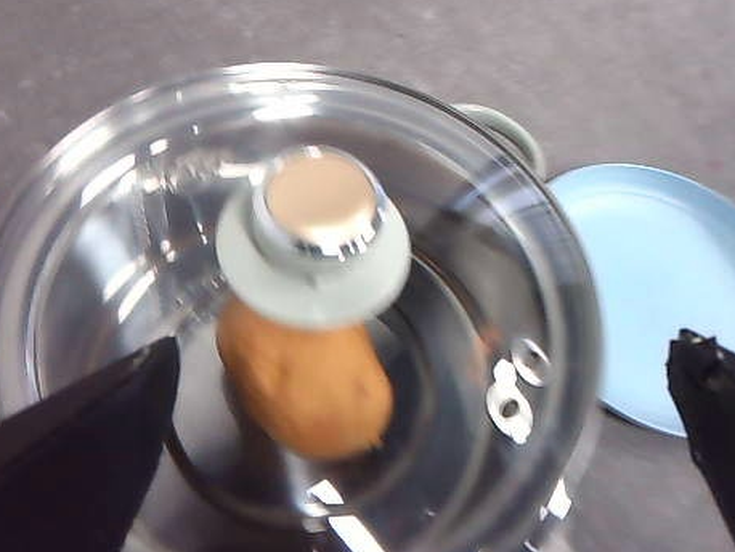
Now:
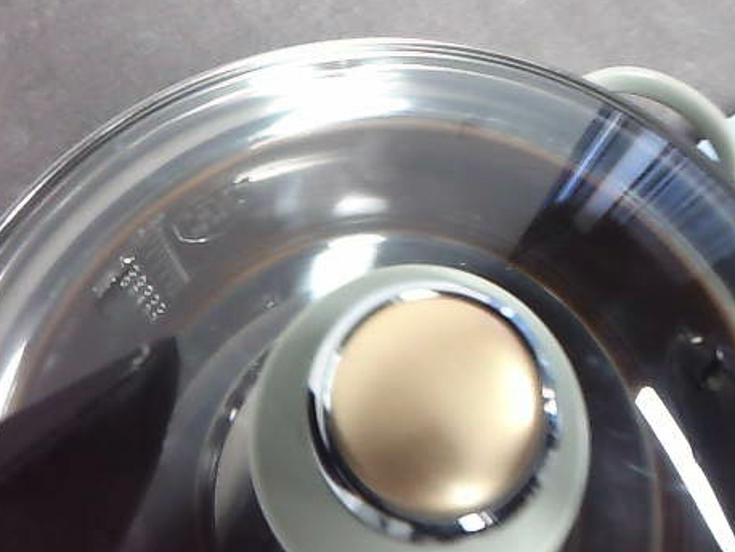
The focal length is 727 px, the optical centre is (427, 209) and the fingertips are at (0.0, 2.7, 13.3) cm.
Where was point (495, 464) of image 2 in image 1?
[348, 218]
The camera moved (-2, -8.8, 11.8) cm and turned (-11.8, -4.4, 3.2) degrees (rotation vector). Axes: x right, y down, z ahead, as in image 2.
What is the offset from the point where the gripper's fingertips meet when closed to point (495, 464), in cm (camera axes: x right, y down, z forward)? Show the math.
Match in image 1: (348, 218)
Lens distortion: small
Corrected for the turn = (348, 218) rotated by (11.8, 4.4, -3.2) degrees = (400, 70)
Parallax in y = 70 − 464 = -394 px
Pixels from centre = 70 − 209 = -139 px
Depth = (focal length × move down − pixels from centre × move ahead) ÷ parallax = (727 × (-8.8) − (-139) × 11.8) ÷ (-394) = (-6397.6 − (-1640.2)) ÷ (-394) = -4757.4 ÷ (-394) = 12.1 cm
Right of the camera = (x − centre x) × depth ÷ focal length = (495 − 427) × 12.1 ÷ 727 = 1.1 cm
Down from the camera = (y − centre y) × depth ÷ focal length = (464 − 209) × 12.1 ÷ 727 = 4.2 cm
From the fingertips = (right, down, depth) − fingertips = (1.1, 4.2, 12.1) − (0.0, 2.7, 13.3) = (1.1, 1.5, -1.2) cm
Would closing now pinch that exact spot? maybe
